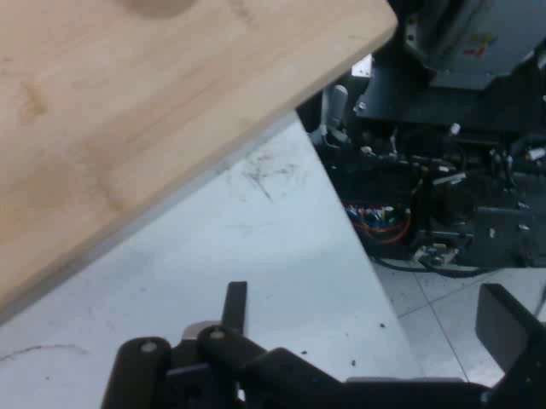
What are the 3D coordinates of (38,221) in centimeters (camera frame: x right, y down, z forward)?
(-11.9, 0.9, 26.4)

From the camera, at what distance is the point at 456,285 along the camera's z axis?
102.1cm

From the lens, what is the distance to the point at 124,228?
274 millimetres

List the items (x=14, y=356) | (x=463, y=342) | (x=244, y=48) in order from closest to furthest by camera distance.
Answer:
(x=14, y=356) < (x=244, y=48) < (x=463, y=342)

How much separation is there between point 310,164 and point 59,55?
5.96 inches

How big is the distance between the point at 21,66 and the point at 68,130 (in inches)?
1.88

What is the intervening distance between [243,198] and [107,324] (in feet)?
0.310

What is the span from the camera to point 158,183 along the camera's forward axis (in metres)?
0.272

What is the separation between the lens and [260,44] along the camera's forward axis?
11.59 inches

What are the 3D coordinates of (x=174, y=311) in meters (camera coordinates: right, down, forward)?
(-0.051, 0.055, 0.264)

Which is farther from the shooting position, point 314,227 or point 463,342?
point 463,342

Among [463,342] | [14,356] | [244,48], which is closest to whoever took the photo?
[14,356]

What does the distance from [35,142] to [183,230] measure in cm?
9.1

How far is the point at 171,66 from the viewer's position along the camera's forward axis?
0.289 metres

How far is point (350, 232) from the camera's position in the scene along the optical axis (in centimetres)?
28.1

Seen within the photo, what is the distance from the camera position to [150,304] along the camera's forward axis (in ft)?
0.869

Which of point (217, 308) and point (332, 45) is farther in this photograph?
point (332, 45)

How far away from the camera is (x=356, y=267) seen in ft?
0.906

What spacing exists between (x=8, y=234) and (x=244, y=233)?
0.387 ft

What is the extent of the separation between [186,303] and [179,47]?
143mm

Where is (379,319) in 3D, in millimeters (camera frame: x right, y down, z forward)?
(55, 61, 270)

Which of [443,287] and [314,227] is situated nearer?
[314,227]

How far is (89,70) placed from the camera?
0.939ft
